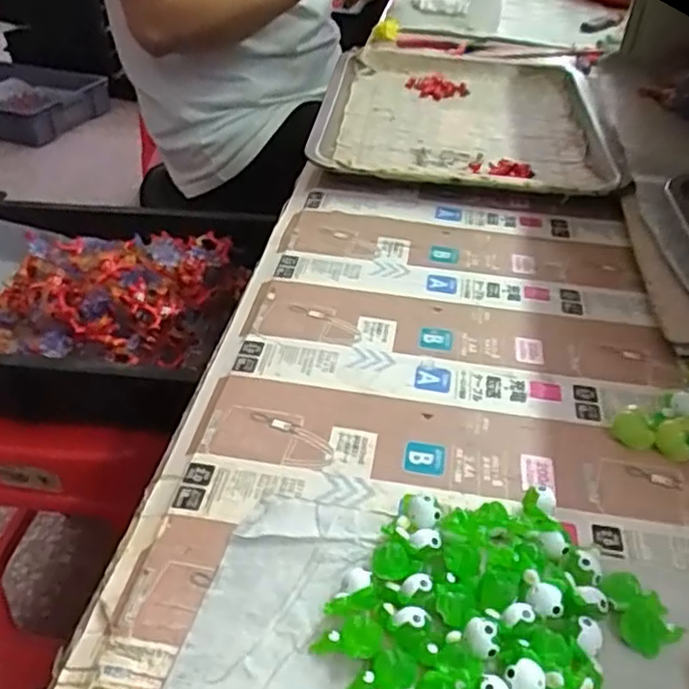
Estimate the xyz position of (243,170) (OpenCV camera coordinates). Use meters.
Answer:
(-0.155, -0.267, 1.067)

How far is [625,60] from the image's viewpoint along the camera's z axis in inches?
31.55

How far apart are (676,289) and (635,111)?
0.317 metres

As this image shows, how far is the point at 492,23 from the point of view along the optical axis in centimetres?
103.8

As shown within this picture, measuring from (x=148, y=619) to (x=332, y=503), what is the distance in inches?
3.67

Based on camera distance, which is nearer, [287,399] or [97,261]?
[287,399]

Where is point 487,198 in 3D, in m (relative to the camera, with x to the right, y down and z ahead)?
(0.112, -0.115, 0.546)

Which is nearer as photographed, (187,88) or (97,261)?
(97,261)

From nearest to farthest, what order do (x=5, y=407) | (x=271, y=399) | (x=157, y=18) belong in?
(x=271, y=399)
(x=5, y=407)
(x=157, y=18)

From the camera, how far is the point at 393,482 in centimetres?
33.3

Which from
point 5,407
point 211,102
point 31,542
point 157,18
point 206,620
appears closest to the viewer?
point 206,620

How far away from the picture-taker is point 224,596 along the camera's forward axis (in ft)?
0.930

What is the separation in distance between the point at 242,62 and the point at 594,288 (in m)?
0.739

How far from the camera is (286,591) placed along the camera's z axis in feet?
0.939

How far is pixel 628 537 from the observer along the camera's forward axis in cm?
31.5

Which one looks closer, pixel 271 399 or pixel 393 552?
pixel 393 552

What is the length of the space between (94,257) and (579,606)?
2.159 ft

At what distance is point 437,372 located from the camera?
0.395m

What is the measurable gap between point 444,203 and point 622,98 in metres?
0.295

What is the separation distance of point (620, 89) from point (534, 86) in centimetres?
9.0

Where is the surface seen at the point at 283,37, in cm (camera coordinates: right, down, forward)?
(-9.6, -48.2, 109.2)

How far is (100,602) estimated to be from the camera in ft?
0.933

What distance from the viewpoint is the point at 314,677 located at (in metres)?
0.259
